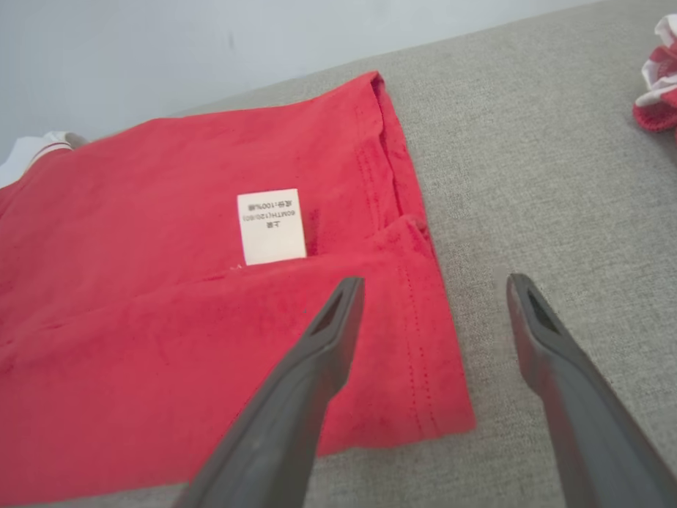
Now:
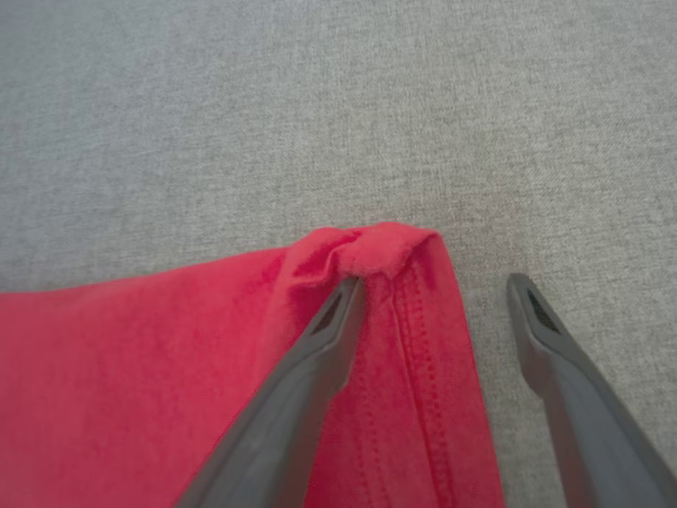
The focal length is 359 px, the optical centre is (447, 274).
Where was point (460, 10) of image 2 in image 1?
[420, 84]
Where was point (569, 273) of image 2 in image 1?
[481, 167]
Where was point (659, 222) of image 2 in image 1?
[527, 142]
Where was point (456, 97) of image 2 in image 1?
[418, 114]
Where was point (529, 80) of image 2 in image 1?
[456, 102]
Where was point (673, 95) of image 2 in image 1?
[531, 97]
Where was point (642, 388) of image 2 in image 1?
[523, 204]
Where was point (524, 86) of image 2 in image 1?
[454, 105]
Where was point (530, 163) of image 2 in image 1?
[458, 131]
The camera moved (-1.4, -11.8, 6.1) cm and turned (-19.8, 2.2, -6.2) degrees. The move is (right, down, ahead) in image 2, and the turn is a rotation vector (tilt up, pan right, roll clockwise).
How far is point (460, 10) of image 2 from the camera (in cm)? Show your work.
Same point in image 1: (420, 84)
Lens distortion: small
With the camera's turn undone = (420, 84) rotated by (19.8, -2.2, 6.2) degrees = (431, -125)
Parallax in y = -125 - 10 = -135 px
Pixels from centre = -125 - 274 = -399 px
Depth = (focal length * move down - pixels from centre * move ahead) / parallax = (359 * (-11.8) - (-399) * 6.1) / (-135) = (-4236.2 - (-2433.9)) / (-135) = -1802.3 / (-135) = 13.4 cm
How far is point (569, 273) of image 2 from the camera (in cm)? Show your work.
Same point in image 1: (481, 167)
Lens distortion: small
With the camera's turn undone = (481, 167) rotated by (19.8, -2.2, 6.2) degrees = (493, 15)
Parallax in y = 15 - 273 = -258 px
Pixels from centre = 15 - 274 = -259 px
Depth = (focal length * move down - pixels from centre * move ahead) / parallax = (359 * (-11.8) - (-259) * 6.1) / (-258) = (-4236.2 - (-1579.9)) / (-258) = -2656.3 / (-258) = 10.3 cm
